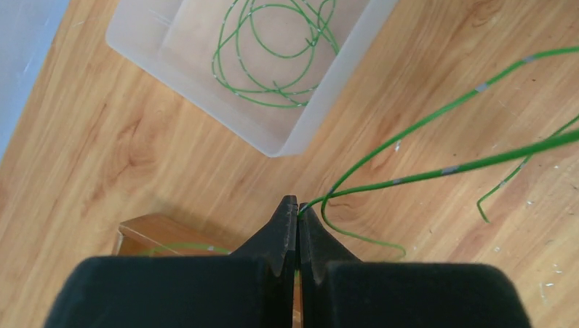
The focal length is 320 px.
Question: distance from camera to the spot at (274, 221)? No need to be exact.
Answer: roughly 11 centimeters

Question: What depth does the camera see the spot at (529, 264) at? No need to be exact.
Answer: roughly 21 centimeters

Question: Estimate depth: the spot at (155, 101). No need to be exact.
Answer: roughly 30 centimeters

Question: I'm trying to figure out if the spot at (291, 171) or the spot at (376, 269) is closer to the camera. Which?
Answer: the spot at (376, 269)

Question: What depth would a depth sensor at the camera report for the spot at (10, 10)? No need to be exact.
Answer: roughly 31 centimeters

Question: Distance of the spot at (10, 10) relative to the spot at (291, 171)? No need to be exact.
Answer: roughly 31 centimeters

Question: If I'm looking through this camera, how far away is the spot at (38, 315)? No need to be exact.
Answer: roughly 37 centimeters

